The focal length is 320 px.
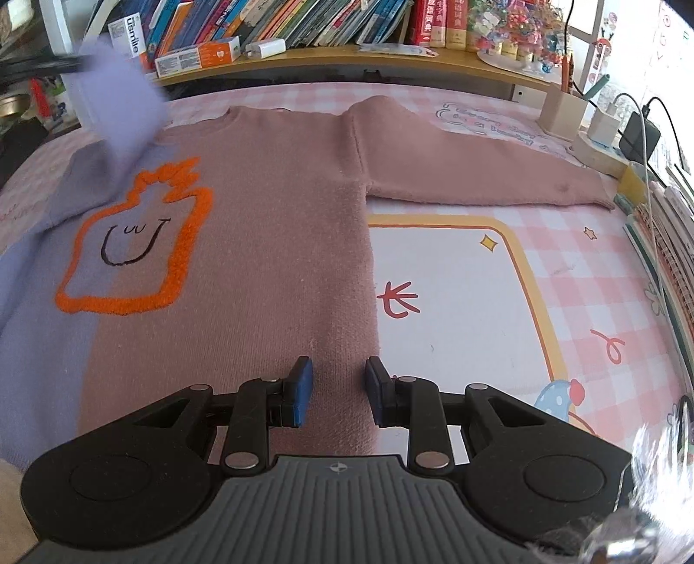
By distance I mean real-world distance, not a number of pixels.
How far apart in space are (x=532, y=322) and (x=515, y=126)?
0.308m

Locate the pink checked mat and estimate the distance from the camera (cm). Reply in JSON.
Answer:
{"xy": [585, 282], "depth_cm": 19.9}

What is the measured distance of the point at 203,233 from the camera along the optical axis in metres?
0.222

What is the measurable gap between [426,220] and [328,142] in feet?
0.407

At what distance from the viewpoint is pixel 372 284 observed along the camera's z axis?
194 millimetres

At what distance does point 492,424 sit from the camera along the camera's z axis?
0.216ft

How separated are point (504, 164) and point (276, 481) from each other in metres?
0.326

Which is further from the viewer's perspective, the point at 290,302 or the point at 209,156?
the point at 209,156

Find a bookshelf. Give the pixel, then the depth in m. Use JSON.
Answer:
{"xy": [303, 26], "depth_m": 0.398}

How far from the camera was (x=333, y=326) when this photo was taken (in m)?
0.176

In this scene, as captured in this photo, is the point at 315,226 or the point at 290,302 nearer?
the point at 290,302

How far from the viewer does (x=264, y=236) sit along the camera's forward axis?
0.714 feet

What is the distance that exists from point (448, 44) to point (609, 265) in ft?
1.625

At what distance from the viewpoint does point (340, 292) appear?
0.616 feet

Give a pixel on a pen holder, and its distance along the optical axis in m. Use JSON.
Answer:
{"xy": [564, 113], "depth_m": 0.308}

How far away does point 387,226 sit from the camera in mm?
230

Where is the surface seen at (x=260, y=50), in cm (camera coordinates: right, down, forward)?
(-11.7, -36.6, 38.6)

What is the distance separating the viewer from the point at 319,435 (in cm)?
13.1

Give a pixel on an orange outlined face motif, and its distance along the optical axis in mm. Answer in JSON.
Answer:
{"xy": [129, 242], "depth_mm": 221}

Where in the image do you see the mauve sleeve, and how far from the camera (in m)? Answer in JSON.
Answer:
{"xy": [477, 165], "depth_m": 0.270}

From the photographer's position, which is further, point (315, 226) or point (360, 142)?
point (360, 142)

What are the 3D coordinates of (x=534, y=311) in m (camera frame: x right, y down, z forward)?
(0.130, 0.014, 0.186)
